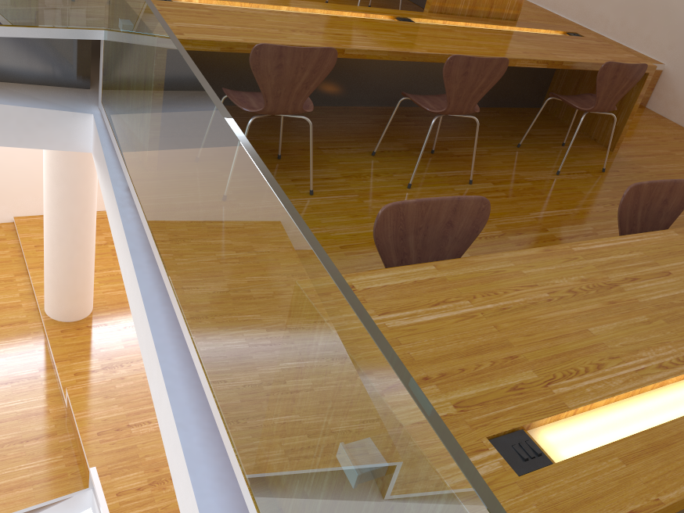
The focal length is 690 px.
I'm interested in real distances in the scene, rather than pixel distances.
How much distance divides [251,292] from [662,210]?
1550 mm

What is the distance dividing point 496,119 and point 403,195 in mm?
1630

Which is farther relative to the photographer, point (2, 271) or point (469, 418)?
point (2, 271)

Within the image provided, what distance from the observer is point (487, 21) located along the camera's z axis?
4.39 meters

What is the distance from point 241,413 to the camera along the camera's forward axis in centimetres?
182

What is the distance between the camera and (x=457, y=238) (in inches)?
76.8

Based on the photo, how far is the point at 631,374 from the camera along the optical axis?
1.53m

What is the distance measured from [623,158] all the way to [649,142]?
58cm

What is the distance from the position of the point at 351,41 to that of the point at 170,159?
134 centimetres

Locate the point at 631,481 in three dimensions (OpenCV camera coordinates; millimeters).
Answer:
(521, 405, 1256)

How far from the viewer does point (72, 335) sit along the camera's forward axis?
6304 millimetres

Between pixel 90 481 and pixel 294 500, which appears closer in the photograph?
pixel 294 500

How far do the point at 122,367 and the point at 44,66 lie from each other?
324 cm

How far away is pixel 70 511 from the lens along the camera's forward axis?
5.15m

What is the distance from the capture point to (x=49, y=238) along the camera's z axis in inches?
235

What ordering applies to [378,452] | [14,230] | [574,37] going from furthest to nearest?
[14,230] → [574,37] → [378,452]

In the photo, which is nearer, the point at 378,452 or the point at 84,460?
the point at 378,452

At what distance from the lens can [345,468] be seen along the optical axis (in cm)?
129

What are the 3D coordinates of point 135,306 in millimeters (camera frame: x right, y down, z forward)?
(-832, 203, 2796)

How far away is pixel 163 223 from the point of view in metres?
2.48

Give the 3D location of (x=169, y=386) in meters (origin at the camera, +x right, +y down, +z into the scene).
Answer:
(-0.59, 0.44, 2.37)

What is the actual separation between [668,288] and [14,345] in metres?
5.72

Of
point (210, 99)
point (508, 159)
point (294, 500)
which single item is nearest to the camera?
point (294, 500)
